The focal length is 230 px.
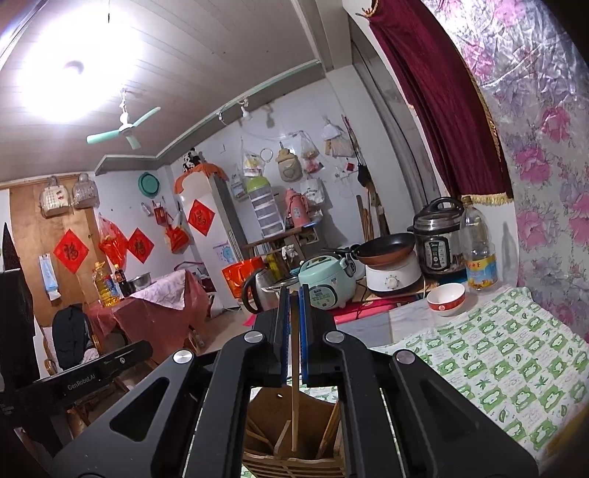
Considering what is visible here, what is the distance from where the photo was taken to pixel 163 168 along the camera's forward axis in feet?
9.361

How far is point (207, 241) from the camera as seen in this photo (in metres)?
2.529

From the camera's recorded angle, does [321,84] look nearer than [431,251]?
No

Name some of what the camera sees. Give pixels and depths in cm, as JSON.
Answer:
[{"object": "holder", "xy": [310, 420], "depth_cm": 20.7}]

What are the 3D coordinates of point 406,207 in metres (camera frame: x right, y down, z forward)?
(1.081, -0.273, 2.012)

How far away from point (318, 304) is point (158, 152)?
2762mm

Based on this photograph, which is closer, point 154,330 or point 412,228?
point 412,228

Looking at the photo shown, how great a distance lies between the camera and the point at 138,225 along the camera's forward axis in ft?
7.775

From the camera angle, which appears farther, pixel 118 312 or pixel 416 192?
pixel 416 192

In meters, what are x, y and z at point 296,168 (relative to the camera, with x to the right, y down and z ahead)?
(0.019, -0.715, 2.379)

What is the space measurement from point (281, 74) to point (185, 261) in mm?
2637

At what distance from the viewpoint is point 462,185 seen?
2.389 feet

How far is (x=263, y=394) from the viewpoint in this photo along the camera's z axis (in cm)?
22.3

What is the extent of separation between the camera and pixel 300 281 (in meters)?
0.918

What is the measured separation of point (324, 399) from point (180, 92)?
2209 millimetres

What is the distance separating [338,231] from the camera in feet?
8.027

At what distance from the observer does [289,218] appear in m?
2.260

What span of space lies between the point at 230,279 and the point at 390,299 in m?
1.671
